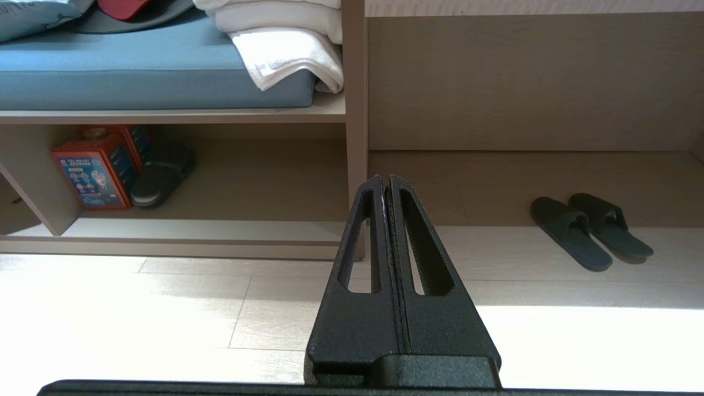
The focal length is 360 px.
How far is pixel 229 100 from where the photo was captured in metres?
0.700

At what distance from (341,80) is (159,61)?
34.9cm

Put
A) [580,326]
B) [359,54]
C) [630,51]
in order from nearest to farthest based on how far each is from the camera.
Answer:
[359,54] < [580,326] < [630,51]

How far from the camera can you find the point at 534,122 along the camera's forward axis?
123.8 cm

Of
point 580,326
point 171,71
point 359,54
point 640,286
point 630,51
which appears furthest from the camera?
point 630,51

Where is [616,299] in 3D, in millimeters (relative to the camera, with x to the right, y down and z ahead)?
(626, 235, 853)

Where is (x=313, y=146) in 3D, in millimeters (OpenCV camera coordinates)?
(-141, -187, 1231)

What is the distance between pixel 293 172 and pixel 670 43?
1.183m

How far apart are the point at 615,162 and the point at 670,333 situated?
650 millimetres

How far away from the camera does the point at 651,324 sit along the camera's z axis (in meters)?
0.804

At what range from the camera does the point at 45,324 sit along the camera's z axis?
2.786ft

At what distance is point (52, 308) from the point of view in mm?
878

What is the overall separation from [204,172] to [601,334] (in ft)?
3.783

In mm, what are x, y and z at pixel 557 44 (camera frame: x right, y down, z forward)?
(611, -471, 1077)

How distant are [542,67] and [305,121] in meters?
0.840

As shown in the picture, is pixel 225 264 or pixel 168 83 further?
pixel 225 264

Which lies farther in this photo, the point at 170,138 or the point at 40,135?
the point at 170,138

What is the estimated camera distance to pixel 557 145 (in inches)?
50.72

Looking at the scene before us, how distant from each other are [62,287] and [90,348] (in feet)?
0.747

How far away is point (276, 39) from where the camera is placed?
2.247ft

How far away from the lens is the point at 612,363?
74.3cm

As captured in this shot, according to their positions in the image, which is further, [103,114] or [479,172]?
[479,172]

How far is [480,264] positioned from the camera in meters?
0.942
